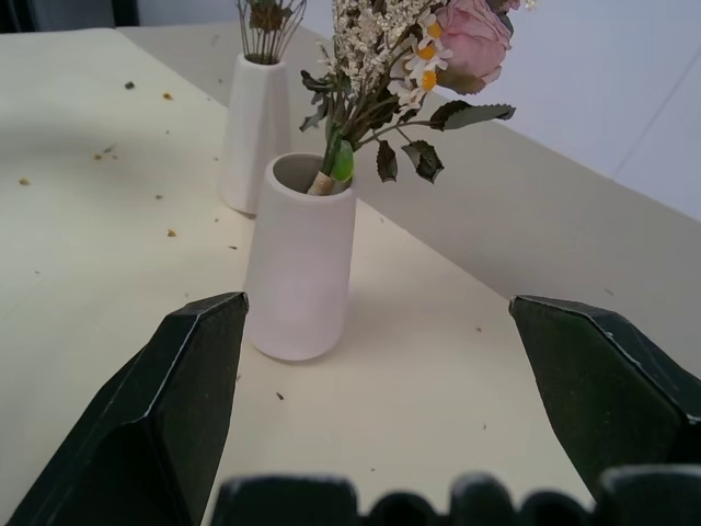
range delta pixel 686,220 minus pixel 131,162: 5.9 inches
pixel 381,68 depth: 8.3 inches
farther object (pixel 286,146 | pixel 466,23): pixel 286,146
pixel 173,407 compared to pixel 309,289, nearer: pixel 173,407
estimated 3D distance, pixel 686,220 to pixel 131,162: 29.4 inches
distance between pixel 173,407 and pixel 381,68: 7.6 inches
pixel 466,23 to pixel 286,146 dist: 10.0 inches
